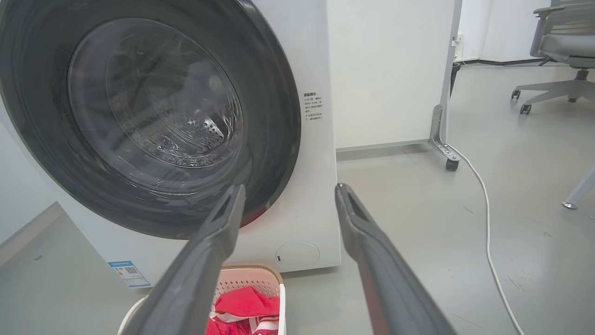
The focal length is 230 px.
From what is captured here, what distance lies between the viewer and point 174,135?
46.0 centimetres

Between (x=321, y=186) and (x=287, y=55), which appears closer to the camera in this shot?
(x=287, y=55)

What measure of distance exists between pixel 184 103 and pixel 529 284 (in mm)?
847

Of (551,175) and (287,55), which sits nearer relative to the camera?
(287,55)

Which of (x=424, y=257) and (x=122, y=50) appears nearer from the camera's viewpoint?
(x=122, y=50)

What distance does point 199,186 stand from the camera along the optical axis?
46.8 centimetres

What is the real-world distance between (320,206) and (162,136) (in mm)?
364

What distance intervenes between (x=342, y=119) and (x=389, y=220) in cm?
49.0

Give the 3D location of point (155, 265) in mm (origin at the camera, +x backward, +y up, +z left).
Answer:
(-585, -210, 372)

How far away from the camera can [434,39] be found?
2.772ft

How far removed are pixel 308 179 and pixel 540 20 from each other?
1.85 m

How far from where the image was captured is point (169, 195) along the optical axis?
0.47 meters

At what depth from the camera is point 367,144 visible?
107.2cm

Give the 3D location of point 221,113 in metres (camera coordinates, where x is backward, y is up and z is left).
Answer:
(-0.430, 0.134, 0.145)

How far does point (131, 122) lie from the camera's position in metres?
0.44

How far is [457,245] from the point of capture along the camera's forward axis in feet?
2.08

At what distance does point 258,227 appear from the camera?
533 mm
